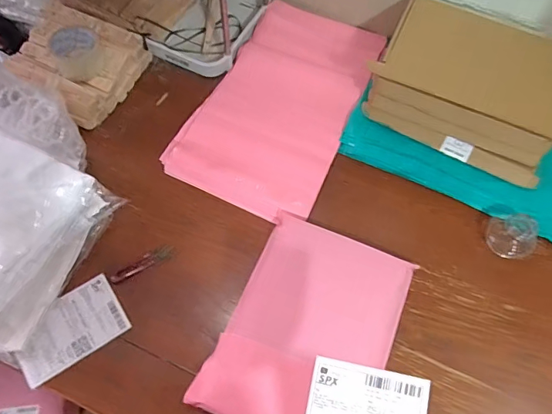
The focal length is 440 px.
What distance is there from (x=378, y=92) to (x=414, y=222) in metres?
0.237

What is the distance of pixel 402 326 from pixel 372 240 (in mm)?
154

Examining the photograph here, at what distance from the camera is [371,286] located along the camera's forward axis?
641mm

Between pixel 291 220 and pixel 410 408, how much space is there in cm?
37.7

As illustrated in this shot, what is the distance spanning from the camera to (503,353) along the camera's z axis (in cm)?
65.7

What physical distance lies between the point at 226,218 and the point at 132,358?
0.845 feet

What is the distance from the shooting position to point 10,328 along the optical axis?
61.2 centimetres

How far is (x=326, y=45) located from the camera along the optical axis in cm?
91.2

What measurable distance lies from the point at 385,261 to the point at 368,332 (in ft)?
0.366

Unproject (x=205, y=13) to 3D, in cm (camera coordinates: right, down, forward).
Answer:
(-15.3, -42.1, 95.5)

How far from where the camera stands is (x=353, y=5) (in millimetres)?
910

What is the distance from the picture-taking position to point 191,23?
94.3 centimetres

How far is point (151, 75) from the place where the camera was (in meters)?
0.882

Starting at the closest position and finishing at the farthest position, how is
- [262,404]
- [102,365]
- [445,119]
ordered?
[262,404], [102,365], [445,119]

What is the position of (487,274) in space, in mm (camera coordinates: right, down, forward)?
(358, 115, 727)

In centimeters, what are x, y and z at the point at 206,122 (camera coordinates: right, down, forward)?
(-13.0, -15.9, 82.1)

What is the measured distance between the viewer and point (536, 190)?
2.442 feet

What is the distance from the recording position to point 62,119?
762 mm

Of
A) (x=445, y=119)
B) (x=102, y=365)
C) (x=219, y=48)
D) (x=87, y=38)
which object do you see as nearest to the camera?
(x=102, y=365)

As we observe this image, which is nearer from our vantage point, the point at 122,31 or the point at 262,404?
the point at 262,404

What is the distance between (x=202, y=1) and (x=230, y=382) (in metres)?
0.793

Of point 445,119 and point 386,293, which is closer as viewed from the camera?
point 386,293

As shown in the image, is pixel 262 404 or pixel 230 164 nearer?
pixel 262 404
